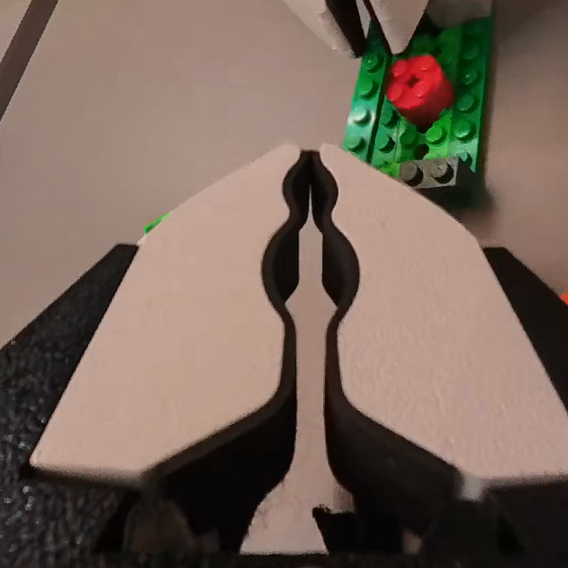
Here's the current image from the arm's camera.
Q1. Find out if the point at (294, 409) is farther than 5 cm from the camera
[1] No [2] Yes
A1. [2]

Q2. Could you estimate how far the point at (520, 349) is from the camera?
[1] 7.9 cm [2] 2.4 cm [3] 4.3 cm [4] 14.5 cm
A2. [1]

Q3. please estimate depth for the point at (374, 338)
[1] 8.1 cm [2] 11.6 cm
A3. [1]

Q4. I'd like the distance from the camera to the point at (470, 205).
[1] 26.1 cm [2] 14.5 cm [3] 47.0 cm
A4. [2]

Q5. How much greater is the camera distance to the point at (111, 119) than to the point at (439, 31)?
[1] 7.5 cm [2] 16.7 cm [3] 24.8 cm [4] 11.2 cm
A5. [4]

